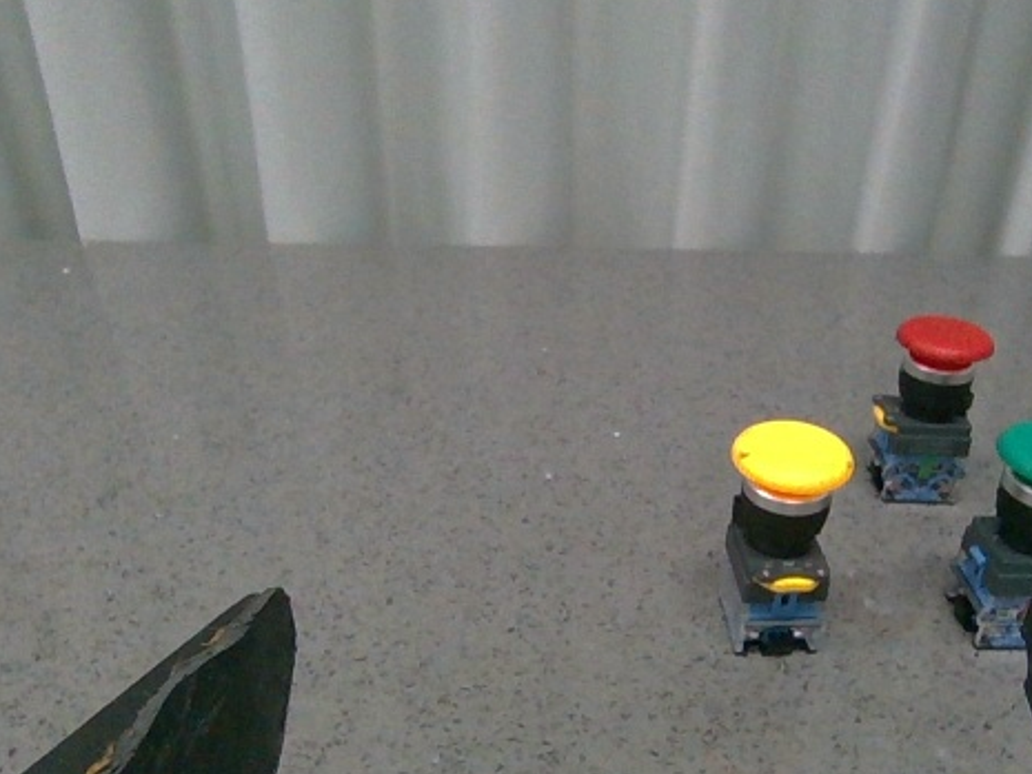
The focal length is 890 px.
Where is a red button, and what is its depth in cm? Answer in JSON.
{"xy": [942, 342], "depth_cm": 35.3}
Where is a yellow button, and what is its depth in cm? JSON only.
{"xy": [793, 460], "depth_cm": 27.6}
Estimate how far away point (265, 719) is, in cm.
9.0
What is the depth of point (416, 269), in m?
0.65
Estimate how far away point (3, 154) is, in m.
0.68
